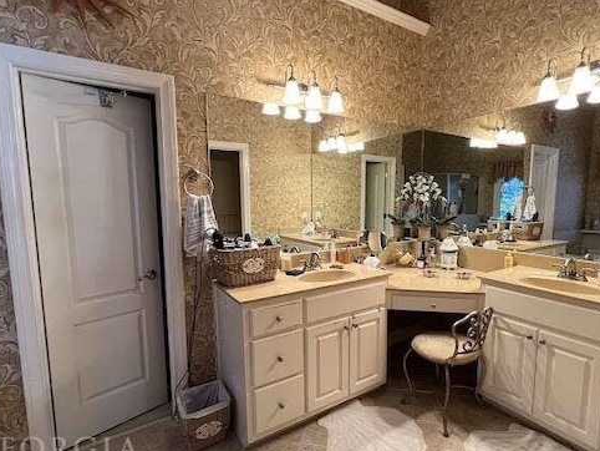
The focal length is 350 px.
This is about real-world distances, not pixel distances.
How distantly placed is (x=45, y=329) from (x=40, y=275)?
0.28 m

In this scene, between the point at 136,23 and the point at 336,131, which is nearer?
the point at 136,23

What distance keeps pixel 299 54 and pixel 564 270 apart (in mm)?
2301

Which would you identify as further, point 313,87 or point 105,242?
point 313,87

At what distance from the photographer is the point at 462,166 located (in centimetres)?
285

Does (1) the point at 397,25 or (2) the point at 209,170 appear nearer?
(2) the point at 209,170

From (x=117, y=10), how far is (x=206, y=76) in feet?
1.68

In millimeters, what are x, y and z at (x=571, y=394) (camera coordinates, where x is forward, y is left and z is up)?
(1728, -1449, -898)

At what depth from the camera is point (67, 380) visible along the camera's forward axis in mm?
2009

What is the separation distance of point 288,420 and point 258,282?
0.82 meters

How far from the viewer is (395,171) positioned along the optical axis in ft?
9.84

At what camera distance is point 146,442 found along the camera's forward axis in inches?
81.3

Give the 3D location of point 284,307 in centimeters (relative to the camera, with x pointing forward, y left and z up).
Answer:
(195, 8, -46)

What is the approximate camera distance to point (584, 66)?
6.70ft

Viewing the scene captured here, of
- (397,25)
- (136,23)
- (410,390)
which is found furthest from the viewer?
(397,25)

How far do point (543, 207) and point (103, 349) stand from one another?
302 centimetres

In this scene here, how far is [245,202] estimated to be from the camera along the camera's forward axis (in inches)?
95.9

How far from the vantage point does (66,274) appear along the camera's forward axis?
1997 millimetres

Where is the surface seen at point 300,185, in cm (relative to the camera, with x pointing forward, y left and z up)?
(263, -2, 30)

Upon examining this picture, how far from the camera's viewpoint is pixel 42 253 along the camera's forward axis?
1.92 meters

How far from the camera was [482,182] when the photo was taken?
8.98ft

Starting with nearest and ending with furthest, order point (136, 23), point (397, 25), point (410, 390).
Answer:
point (136, 23)
point (410, 390)
point (397, 25)

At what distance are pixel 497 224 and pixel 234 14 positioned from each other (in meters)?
2.40
